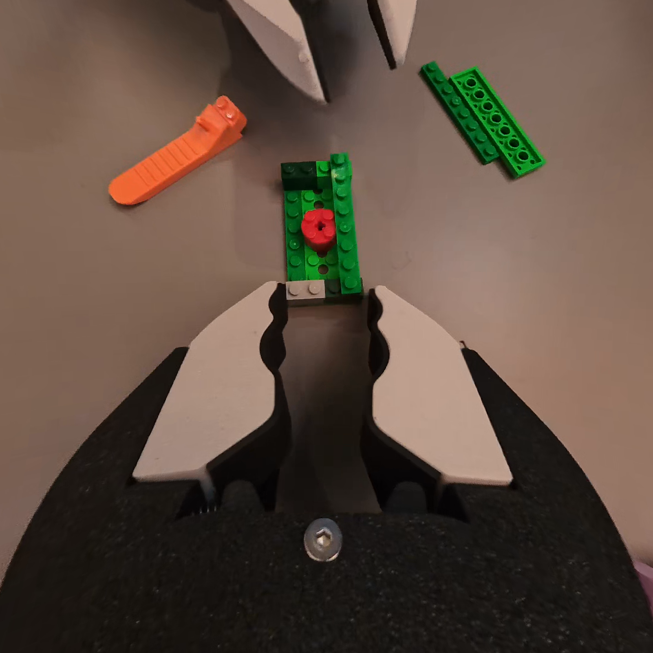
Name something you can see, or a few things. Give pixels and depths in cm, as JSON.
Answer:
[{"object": "orange brick separator", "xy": [173, 159], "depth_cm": 15.4}, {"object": "grey tabletop", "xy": [62, 303], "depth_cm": 14.6}, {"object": "small grey brick", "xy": [305, 291], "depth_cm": 13.4}, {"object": "small green brick build", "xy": [320, 226], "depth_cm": 14.3}]

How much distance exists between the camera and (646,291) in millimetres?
149

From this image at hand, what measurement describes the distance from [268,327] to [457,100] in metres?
0.155

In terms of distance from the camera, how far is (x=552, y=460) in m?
0.066

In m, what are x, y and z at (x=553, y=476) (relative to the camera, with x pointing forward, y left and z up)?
(0.064, -0.043, -0.028)

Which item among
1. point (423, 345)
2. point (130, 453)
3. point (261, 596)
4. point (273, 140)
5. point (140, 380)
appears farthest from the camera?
point (273, 140)

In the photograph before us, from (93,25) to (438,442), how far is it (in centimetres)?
26.6

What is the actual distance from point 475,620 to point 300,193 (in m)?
0.152

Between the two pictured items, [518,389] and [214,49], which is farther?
[214,49]

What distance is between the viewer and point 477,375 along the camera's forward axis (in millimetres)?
85

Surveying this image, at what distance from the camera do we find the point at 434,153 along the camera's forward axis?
161 mm

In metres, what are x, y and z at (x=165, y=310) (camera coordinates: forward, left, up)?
(0.146, 0.072, 0.008)

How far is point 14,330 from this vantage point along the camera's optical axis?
14.3cm

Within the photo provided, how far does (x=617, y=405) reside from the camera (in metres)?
0.140

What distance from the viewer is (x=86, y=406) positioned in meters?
0.138

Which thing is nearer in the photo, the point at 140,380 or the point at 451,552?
the point at 451,552

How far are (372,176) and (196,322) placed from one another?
4.29 inches

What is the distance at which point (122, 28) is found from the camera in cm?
17.4
